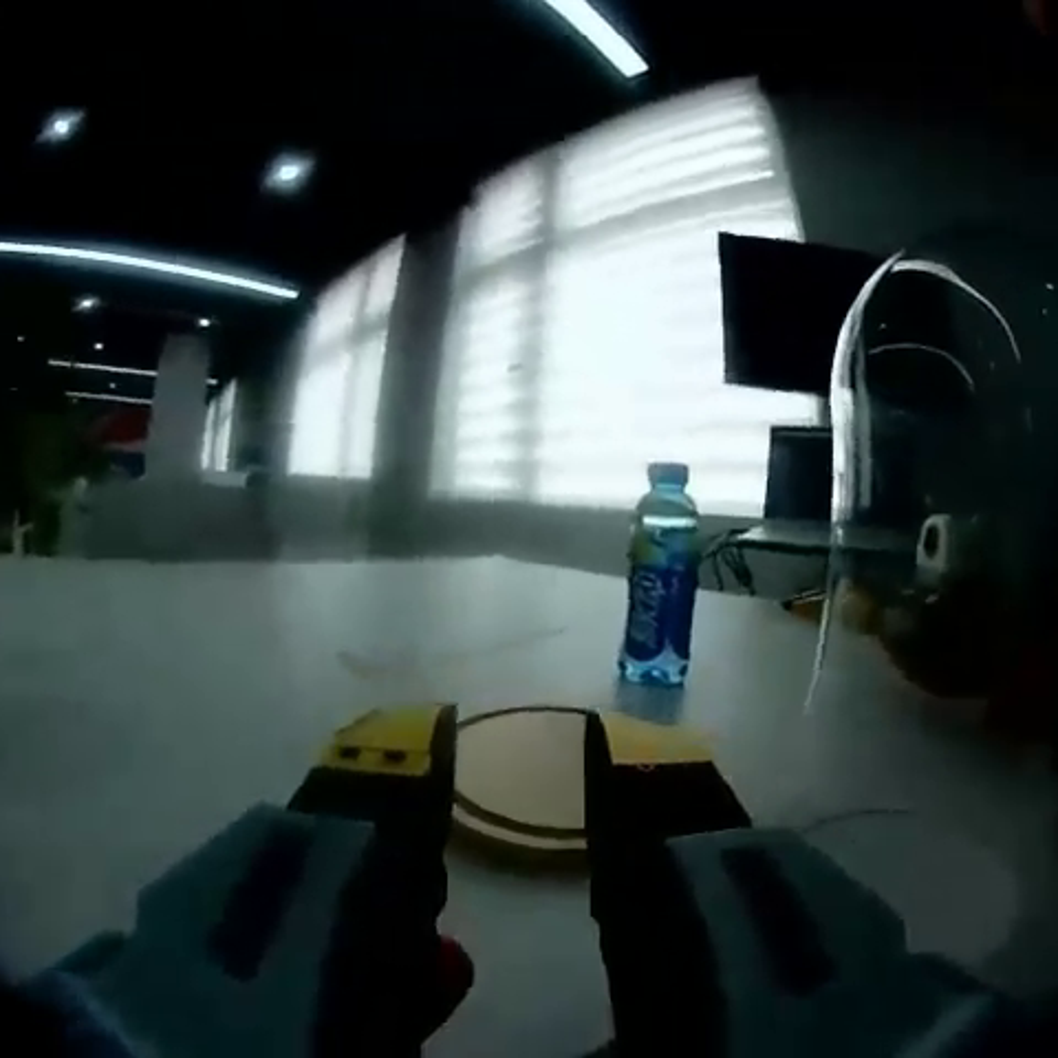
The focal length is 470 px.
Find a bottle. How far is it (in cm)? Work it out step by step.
Location: (664, 556)
Edges: (651, 682), (673, 464)
Size in pixels = sqrt((673 - 651)**2 + (682 - 464)**2) = 219 px
Real size ~ 20.7 cm
Depth = focal length * real size / size in pixels = 470 * 20.7 / 219 = 44.4 cm
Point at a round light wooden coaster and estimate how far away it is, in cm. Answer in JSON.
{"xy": [516, 754], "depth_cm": 25.3}
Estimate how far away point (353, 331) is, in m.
3.143
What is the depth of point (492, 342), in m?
2.156
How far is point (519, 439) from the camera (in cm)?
201.9
